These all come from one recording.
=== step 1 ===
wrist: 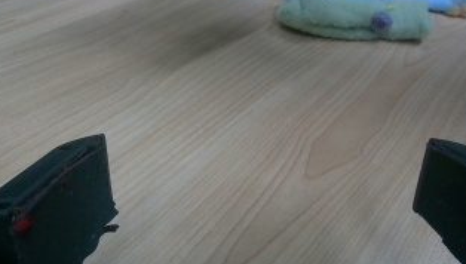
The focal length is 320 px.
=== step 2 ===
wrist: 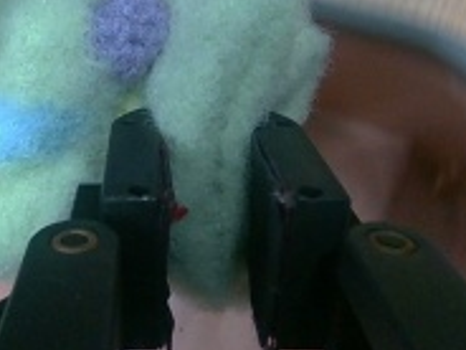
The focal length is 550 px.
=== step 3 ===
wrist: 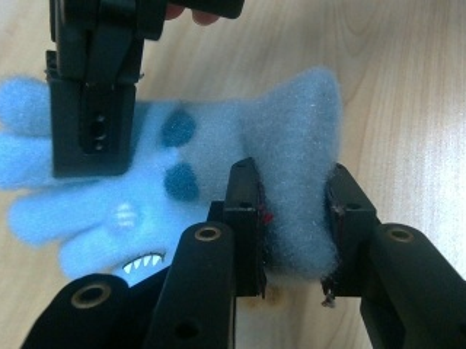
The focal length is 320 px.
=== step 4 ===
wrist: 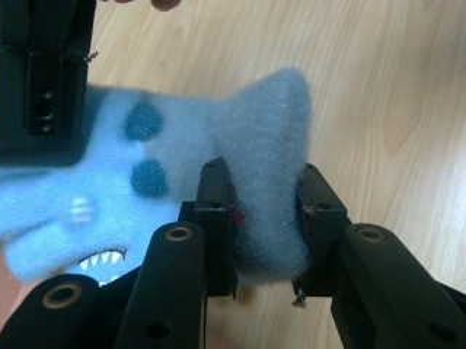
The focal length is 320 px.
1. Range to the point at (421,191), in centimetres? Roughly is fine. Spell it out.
twenty centimetres
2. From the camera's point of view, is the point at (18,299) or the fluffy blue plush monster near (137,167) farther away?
the point at (18,299)
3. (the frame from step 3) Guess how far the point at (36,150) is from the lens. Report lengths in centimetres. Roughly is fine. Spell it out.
twelve centimetres
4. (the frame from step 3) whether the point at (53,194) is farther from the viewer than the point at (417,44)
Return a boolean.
false
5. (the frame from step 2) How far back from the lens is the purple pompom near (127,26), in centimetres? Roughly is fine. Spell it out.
nine centimetres
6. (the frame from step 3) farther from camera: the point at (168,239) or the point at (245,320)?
the point at (245,320)
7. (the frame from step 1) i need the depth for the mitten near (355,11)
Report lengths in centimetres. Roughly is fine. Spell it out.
twenty-four centimetres
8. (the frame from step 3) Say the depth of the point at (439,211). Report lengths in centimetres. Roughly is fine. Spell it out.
thirteen centimetres
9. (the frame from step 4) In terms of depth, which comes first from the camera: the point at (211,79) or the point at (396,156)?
the point at (396,156)
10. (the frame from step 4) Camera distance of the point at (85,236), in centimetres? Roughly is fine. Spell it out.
twelve centimetres
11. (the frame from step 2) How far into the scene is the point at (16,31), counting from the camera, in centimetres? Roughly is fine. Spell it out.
nine centimetres
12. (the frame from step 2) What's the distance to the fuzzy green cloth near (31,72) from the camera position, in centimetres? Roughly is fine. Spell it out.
nine centimetres
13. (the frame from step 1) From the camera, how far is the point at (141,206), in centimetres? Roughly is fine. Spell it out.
fourteen centimetres
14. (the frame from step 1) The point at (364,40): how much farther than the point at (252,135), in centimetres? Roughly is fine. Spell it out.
eight centimetres
